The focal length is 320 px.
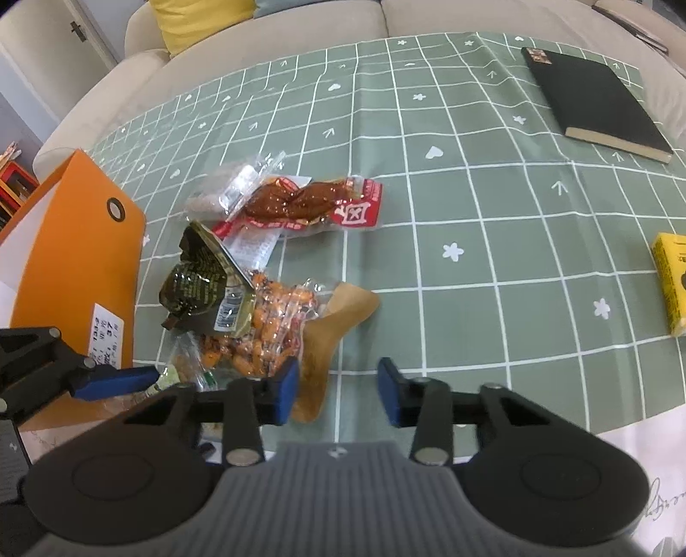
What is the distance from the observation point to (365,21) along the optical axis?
0.454 metres

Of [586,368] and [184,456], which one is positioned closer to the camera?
[184,456]

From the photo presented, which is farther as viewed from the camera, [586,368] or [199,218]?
[199,218]

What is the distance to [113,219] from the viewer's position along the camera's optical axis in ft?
0.791

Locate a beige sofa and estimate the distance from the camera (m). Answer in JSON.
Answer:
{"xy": [266, 34], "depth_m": 0.510}

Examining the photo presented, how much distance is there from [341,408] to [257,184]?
167 millimetres

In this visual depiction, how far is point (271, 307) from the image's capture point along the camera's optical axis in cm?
18.2

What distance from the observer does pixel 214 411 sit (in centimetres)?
8.4

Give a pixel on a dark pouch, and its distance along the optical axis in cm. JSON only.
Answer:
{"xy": [197, 282], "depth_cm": 19.2}

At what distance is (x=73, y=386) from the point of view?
0.106 metres

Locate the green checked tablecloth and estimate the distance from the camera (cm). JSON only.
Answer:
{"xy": [471, 214], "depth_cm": 20.3}

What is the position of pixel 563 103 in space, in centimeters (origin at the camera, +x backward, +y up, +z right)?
(-22.0, 18.3, 22.2)

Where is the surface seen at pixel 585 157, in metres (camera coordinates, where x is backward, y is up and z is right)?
(-0.198, 0.113, 0.211)

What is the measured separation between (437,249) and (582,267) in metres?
0.101

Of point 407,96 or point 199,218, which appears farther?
point 407,96

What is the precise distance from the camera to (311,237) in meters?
0.225

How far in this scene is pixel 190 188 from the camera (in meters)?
0.300

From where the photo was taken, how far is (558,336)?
0.152 m

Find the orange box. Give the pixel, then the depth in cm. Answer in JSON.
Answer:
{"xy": [77, 261], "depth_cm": 18.5}

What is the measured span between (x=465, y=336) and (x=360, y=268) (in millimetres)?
78

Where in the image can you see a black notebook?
(596, 99)

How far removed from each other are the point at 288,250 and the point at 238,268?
52mm
